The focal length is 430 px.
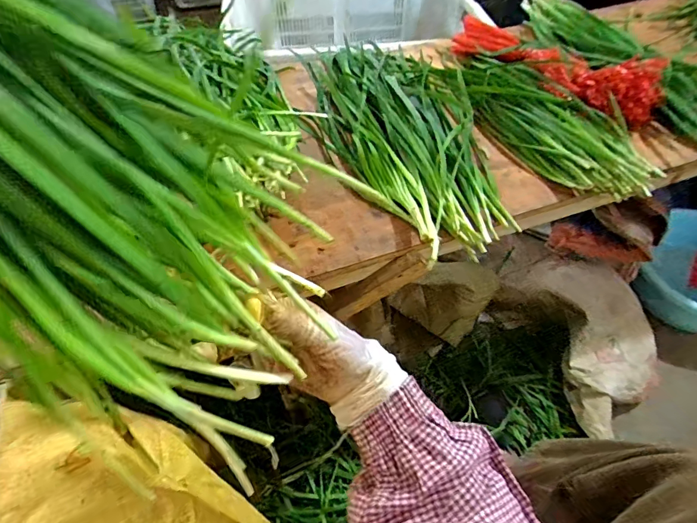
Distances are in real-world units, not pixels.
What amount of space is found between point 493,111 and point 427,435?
19.26 inches

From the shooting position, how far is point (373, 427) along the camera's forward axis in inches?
11.91

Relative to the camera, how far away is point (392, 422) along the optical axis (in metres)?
0.299

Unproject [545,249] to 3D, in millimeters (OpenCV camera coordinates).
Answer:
(398, -23, 863)

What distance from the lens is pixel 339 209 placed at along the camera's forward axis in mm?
518

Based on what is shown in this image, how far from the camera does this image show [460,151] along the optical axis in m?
0.551

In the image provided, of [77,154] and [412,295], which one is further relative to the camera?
[412,295]

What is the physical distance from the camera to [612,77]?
0.552 m

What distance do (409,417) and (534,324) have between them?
0.611 metres

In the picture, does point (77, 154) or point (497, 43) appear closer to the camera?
point (77, 154)

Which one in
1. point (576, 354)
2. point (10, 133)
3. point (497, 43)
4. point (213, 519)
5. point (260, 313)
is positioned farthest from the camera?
point (576, 354)

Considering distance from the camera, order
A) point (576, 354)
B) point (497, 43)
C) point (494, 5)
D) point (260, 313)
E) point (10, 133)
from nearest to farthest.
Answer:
point (10, 133)
point (260, 313)
point (497, 43)
point (576, 354)
point (494, 5)

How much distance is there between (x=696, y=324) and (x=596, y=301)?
0.213 meters

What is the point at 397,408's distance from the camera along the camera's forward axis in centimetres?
30.1

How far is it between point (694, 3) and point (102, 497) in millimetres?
1168

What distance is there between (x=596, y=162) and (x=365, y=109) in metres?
0.305

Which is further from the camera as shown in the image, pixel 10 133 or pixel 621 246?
pixel 621 246

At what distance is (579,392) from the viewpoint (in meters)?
0.761

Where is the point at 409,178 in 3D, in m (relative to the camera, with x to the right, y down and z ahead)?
(0.075, -0.101, 0.527)

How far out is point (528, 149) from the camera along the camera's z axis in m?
0.563

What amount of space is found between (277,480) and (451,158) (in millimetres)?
571

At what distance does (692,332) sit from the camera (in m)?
0.869

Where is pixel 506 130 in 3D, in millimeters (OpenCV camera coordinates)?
(220, -183, 597)
